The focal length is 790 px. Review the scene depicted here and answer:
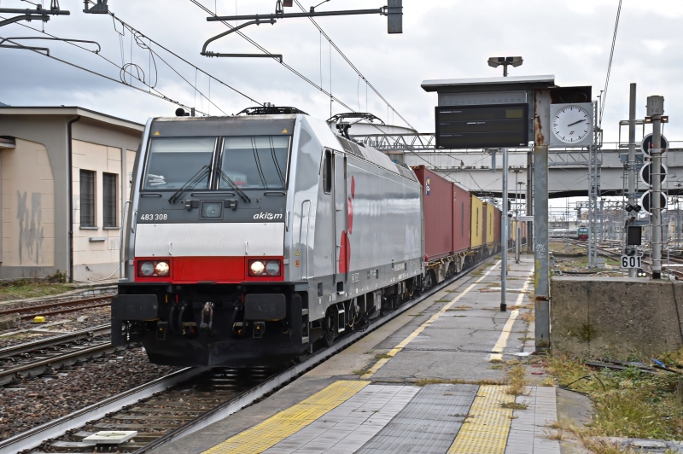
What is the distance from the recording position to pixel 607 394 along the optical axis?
807 centimetres

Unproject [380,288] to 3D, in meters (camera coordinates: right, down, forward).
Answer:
(0.68, 1.07, 13.99)

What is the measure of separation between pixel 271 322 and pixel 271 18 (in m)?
6.35

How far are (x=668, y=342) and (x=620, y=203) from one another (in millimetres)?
66909

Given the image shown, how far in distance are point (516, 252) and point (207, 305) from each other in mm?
30319

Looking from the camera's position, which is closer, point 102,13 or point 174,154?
point 174,154

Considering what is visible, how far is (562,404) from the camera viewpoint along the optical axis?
749 centimetres

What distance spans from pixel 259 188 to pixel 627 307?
470cm

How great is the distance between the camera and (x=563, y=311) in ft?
32.3

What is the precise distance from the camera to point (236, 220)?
9102 mm

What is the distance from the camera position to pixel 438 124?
1152 cm

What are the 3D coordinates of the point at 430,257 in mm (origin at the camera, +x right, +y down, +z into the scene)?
(2396, 814, 21344)

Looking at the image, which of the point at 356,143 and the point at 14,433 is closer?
the point at 14,433

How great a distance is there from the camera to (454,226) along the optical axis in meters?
26.9

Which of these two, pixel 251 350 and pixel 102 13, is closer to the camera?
pixel 251 350

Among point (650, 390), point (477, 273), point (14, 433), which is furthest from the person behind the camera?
point (477, 273)

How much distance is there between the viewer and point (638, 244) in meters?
12.7

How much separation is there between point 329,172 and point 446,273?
17334 millimetres

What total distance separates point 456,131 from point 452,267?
1730 centimetres

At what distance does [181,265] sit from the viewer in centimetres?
913

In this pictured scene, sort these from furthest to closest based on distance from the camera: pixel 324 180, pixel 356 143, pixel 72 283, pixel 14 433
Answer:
pixel 72 283, pixel 356 143, pixel 324 180, pixel 14 433

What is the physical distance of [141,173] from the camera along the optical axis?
9602 mm

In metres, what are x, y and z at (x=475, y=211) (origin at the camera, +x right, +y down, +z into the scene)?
(5.96, -0.70, 35.44)
